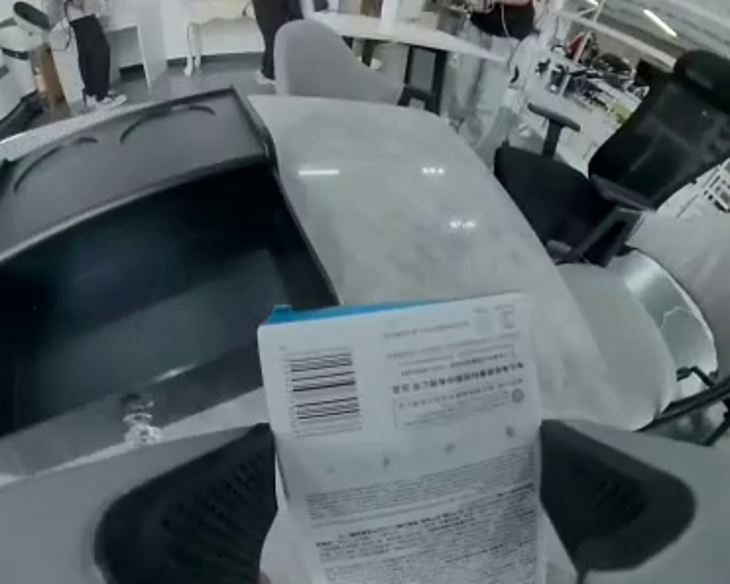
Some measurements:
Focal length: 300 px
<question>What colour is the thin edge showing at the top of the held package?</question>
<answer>Bright blue</answer>
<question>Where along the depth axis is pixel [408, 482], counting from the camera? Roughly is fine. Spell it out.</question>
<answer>Three inches.</answer>
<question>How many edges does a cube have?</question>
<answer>A cube has twelve edges.</answer>
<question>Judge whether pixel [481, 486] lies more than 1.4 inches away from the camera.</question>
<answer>Yes.</answer>
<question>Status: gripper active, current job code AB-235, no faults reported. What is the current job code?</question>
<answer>The current job code is AB-235.</answer>
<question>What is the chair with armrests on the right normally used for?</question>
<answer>Sitting at a desk</answer>
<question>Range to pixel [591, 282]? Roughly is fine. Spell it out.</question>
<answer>Twenty-six inches.</answer>
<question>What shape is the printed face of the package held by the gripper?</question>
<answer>The printed face of the package is rectangular.</answer>
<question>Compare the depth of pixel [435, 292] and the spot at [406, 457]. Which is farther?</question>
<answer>Pixel [435, 292].</answer>
